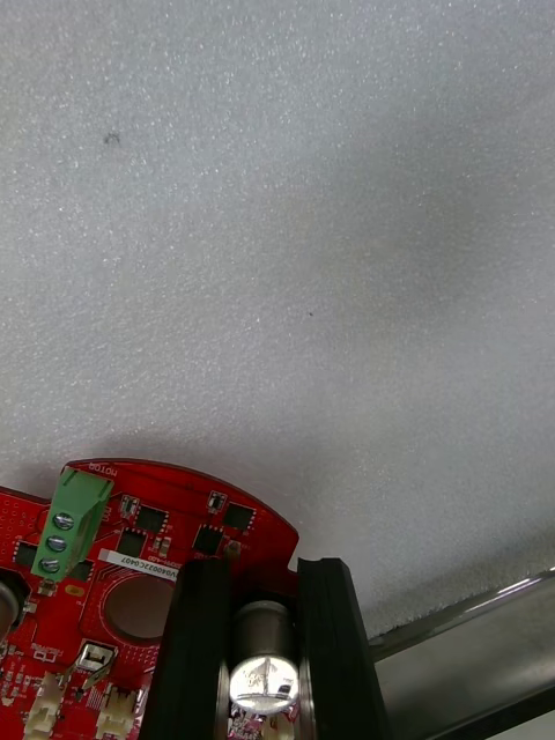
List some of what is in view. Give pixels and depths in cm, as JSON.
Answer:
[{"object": "metal tray", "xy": [480, 665], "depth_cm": 12.6}, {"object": "round red circuit board", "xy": [140, 544], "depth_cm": 10.0}]

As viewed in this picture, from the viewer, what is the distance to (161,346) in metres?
0.10

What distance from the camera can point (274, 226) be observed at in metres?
0.10

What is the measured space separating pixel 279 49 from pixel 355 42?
0.01 meters

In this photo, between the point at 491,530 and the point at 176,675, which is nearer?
the point at 176,675

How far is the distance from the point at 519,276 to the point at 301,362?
0.06 metres

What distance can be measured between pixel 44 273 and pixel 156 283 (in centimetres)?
2.3

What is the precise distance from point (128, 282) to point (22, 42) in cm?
4.6

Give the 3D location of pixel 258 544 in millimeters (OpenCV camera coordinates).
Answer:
(-2, 41, 101)

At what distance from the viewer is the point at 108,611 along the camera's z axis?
102mm

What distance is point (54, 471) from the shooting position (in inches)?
4.28

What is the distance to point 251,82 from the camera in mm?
88

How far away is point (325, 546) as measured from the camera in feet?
0.41

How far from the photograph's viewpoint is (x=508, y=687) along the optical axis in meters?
0.12

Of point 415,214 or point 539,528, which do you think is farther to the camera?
point 539,528

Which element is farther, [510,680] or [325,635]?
[510,680]

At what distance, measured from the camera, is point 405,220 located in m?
0.10

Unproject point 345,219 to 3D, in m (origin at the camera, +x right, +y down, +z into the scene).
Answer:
(0.017, -0.030, 0.099)
